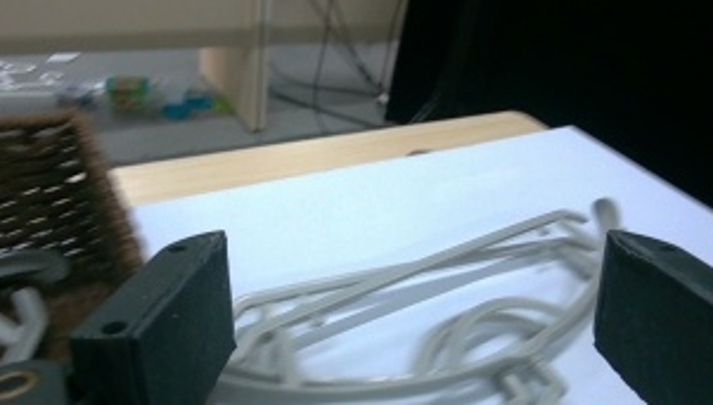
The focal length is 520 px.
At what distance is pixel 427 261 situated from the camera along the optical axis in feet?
1.36

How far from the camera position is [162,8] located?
158.6 cm

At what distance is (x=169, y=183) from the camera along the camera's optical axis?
515mm

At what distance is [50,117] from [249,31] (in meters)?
1.55

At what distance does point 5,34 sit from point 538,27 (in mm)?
1423

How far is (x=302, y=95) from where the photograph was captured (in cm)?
225.0

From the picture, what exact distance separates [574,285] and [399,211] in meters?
0.17

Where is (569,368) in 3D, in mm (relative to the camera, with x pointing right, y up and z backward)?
(157, -122, -368)

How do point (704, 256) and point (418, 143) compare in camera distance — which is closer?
point (704, 256)

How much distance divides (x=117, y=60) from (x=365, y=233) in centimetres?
225.3

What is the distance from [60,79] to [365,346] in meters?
2.22

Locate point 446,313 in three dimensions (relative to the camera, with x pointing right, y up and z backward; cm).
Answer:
(7.0, -8.7, -39.5)

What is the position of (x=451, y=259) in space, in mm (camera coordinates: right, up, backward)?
(81, -48, -432)

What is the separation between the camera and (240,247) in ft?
1.39

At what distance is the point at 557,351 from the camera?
0.38 meters

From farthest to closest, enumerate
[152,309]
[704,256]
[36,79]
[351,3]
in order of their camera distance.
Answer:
[36,79], [351,3], [704,256], [152,309]

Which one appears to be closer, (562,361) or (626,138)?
(562,361)

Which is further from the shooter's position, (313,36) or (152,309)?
(313,36)

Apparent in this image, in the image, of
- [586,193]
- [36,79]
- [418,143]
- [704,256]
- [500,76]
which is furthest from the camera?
[36,79]

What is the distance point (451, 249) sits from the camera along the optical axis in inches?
17.46

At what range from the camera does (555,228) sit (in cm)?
51.5

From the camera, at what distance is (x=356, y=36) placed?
6.321 feet

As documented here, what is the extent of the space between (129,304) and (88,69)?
98.04 inches
